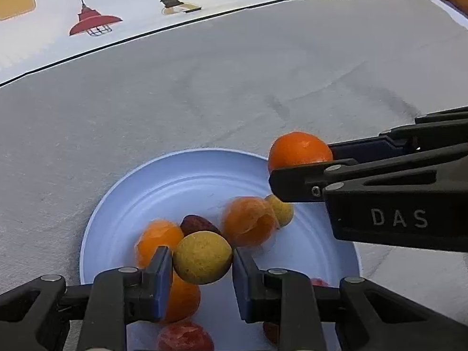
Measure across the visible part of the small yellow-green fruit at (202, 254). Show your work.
Actual span ≈ 2.3 cm
Edges: (202, 231), (202, 284)
Span in pixels = 284 - 231 = 53 px
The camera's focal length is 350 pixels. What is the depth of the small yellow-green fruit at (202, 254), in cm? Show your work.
Distance from the camera = focal length × actual span / span in pixels = 350 × 2.3 / 53 = 15.2 cm
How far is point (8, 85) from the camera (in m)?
0.35
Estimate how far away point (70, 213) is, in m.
0.26
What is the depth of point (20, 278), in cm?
21.9
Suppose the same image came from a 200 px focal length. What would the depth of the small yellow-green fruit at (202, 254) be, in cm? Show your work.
Distance from the camera = focal length × actual span / span in pixels = 200 × 2.3 / 53 = 8.7 cm
